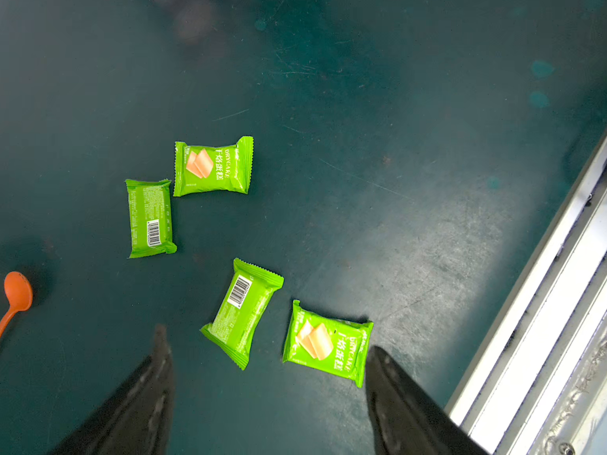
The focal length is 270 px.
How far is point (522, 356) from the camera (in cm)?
22.4
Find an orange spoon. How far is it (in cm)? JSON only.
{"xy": [17, 288], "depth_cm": 28.8}
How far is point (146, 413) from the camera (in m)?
0.071
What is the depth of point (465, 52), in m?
0.259
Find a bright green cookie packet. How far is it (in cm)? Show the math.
Position in the image: (149, 194)
Endpoints: (130, 218), (170, 217)
Apparent size = sqrt((170 - 130)^2 + (218 - 217)^2) = 40 px
Real size ≈ 4.4 cm
Distance = focal length * real size / apparent size = 270 * 4.4 / 40 = 29.7 cm
